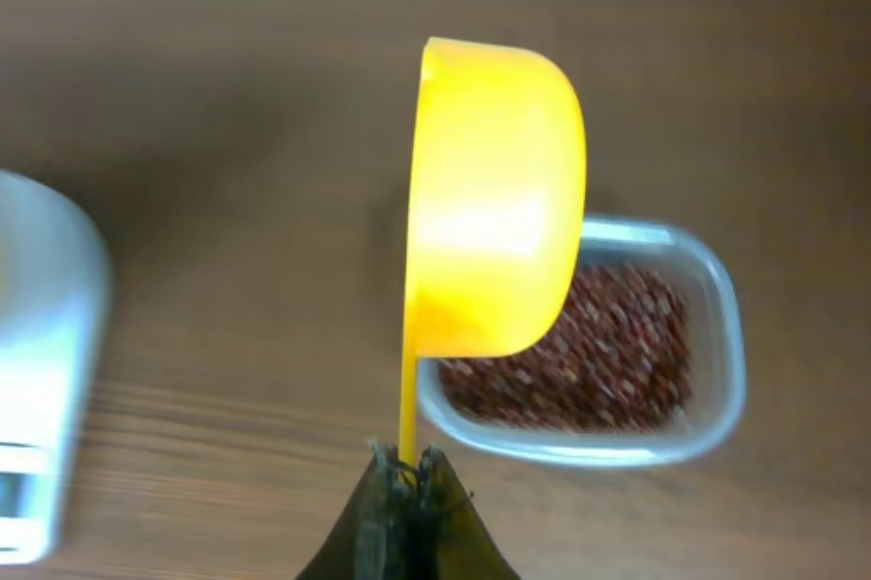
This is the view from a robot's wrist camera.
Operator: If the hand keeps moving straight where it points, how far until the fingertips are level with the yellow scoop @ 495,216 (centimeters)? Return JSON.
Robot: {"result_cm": 2.7}
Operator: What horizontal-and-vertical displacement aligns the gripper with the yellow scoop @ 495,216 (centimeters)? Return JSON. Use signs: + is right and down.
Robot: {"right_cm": 1.5, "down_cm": -3.8}
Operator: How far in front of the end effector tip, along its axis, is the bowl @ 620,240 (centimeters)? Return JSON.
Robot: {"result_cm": 19.6}
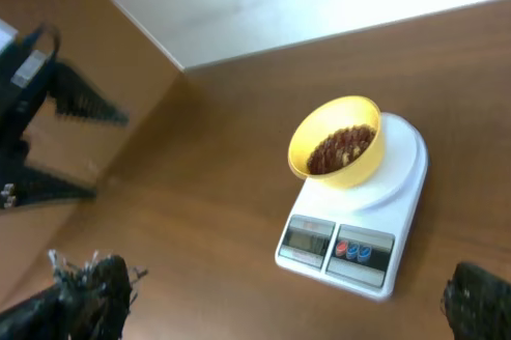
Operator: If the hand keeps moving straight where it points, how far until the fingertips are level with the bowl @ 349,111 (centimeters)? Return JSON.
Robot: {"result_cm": 33.5}
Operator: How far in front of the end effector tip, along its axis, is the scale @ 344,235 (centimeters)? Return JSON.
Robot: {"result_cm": 23.4}
